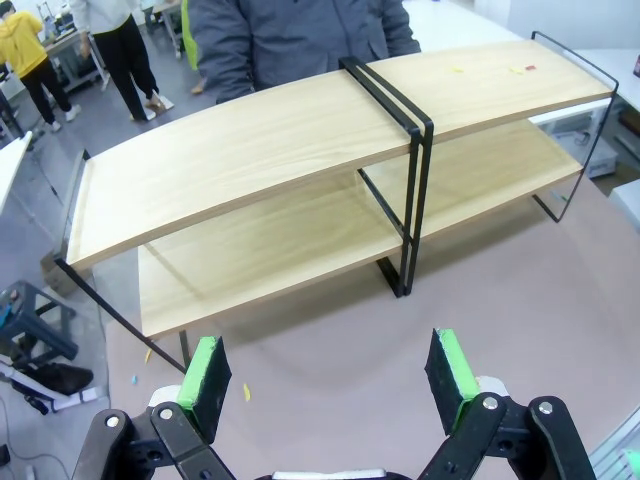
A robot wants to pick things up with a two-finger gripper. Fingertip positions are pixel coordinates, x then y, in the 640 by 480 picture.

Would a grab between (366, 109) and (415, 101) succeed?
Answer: Yes

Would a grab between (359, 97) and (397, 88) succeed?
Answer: Yes

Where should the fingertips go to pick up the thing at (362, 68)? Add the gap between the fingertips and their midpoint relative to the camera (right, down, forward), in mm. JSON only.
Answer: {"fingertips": [[362, 105], [413, 99]], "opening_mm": 63, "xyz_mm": [81, -171, 405]}

